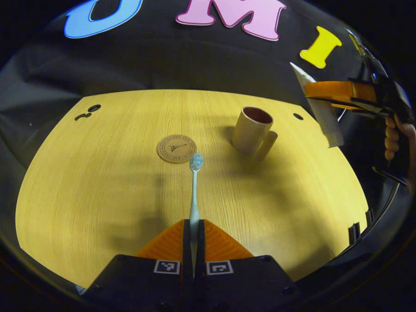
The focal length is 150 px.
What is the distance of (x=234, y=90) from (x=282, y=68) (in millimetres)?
251

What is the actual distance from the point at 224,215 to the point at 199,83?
545 mm

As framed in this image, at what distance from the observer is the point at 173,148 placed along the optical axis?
32.5 centimetres

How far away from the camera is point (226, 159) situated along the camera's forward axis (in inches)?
13.10

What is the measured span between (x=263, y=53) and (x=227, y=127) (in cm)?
38.5

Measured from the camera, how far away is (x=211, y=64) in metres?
0.459

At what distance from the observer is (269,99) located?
25.18 inches

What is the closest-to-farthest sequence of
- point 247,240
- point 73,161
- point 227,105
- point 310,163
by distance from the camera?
point 247,240 < point 73,161 < point 310,163 < point 227,105

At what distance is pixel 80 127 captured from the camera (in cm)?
32.0

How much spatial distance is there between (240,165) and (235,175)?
0.107 feet

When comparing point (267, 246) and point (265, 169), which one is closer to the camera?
point (267, 246)

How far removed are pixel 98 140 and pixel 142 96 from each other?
0.273m

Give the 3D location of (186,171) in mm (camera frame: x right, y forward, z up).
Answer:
(-43, 292, -35)

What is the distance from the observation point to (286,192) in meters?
0.294

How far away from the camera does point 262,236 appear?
0.718ft

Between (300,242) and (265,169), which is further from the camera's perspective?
(265,169)

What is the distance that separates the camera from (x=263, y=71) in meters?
0.485

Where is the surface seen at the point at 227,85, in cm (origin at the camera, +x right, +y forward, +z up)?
(8.8, 56.3, 33.8)

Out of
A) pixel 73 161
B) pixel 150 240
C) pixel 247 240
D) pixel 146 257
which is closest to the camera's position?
pixel 146 257

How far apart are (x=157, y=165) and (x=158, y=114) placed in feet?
0.692

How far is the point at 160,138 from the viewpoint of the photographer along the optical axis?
0.343 meters

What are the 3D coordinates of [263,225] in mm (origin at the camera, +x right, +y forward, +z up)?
(105, 234, -144)
